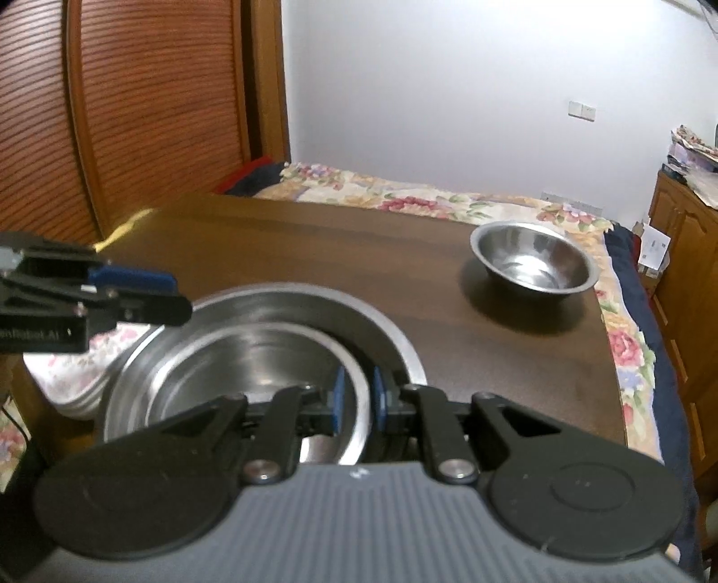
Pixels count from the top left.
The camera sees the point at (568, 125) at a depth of 1445 millimetres.
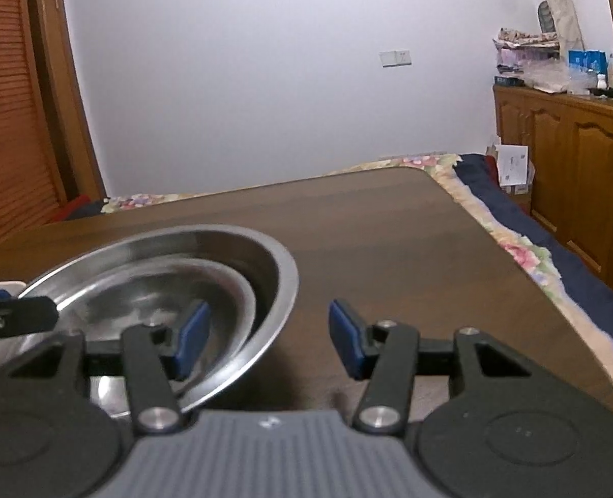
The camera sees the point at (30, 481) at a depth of 36 millimetres.
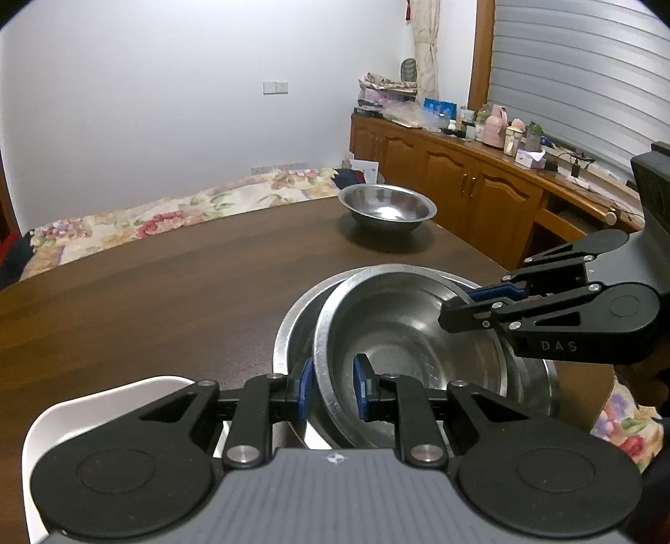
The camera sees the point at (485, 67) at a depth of 1398 millimetres.
